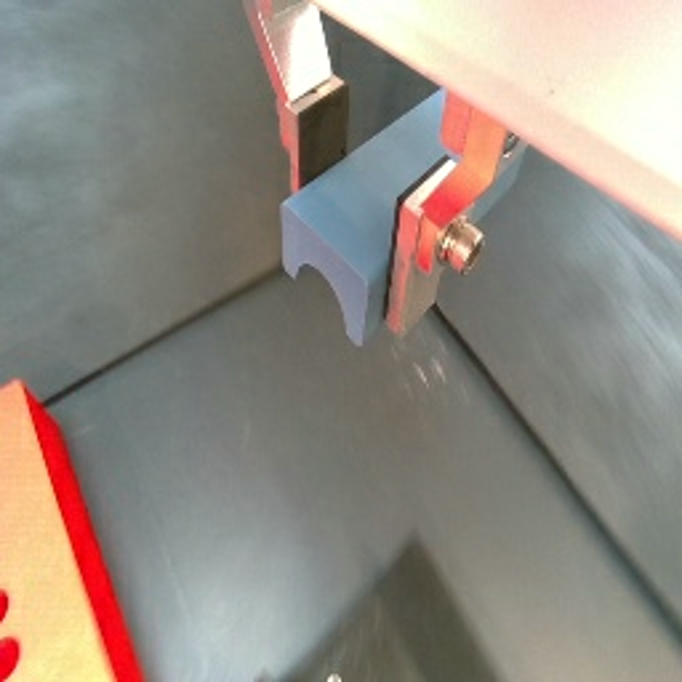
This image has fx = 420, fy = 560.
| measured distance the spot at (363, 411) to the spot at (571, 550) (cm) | 16 |
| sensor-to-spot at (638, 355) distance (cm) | 27 |
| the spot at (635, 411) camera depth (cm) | 27 |
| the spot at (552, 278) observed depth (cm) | 30 |
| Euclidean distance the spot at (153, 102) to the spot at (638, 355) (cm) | 36 |
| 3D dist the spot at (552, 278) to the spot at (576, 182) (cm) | 5 |
